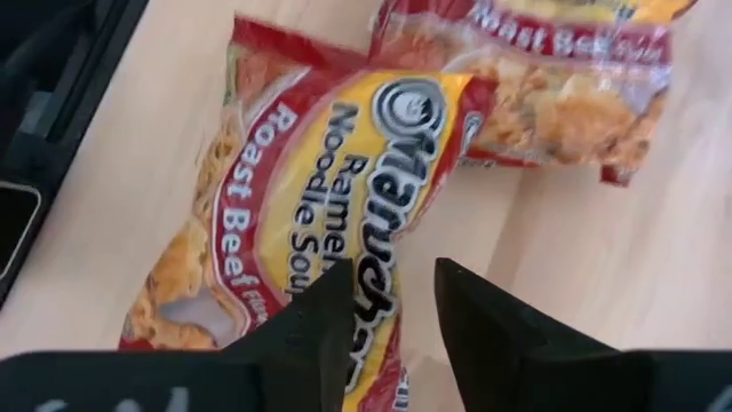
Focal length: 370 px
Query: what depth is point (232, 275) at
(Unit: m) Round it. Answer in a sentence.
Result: Seen from the camera, point (232, 275) lies at a depth of 0.11 m.
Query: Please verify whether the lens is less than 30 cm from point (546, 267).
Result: yes
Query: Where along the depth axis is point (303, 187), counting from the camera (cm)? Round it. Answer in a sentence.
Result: From the viewpoint of this photo, point (303, 187) is 11 cm away.
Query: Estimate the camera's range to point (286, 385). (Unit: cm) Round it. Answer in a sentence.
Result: The camera sees point (286, 385) at a depth of 4 cm.
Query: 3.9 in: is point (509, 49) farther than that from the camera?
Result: yes
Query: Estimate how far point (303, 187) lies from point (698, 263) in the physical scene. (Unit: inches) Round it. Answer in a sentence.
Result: Point (698, 263) and point (303, 187) sit about 8 in from each other.
